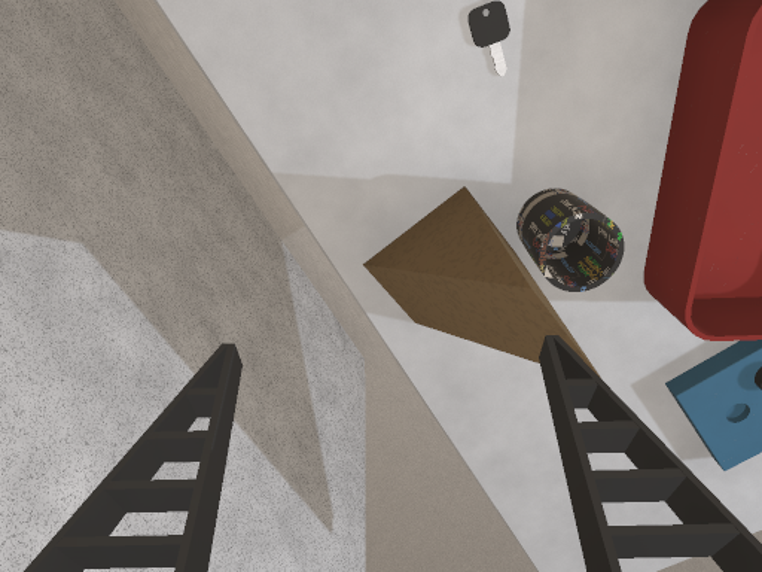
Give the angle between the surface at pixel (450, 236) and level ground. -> 90°
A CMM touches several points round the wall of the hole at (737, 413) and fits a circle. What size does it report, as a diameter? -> 18 millimetres
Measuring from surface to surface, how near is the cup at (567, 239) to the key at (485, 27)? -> 77 millimetres
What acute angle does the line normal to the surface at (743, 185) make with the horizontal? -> 90°
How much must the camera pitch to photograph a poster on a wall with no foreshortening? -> 66°
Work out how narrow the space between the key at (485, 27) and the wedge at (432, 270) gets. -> 68 millimetres
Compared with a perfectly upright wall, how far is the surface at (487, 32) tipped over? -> 90°
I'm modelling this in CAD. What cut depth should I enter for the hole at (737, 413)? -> 6 millimetres
